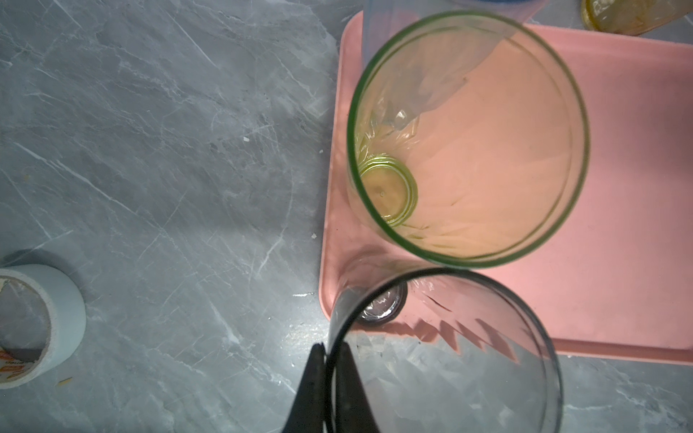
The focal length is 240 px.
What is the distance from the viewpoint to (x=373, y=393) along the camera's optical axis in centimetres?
11.6

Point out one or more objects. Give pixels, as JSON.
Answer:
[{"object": "grey glass", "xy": [442, 356]}, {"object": "green glass", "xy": [465, 139]}]

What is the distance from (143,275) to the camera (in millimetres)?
223

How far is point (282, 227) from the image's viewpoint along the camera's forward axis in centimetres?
22.5

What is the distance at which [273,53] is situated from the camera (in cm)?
22.5

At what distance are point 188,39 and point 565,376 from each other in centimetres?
46.2

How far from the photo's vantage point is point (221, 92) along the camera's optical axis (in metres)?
0.22

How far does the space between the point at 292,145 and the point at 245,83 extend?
2.74 inches

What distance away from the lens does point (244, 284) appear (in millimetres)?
224

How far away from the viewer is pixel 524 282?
225mm

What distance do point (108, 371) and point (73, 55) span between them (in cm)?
27.4

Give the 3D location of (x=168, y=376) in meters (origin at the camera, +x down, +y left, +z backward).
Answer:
(0.136, 0.151, -0.223)

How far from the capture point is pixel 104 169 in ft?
0.73

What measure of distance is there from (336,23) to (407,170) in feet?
0.48

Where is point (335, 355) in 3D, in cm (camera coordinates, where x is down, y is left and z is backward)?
(4.3, -0.1, -8.1)
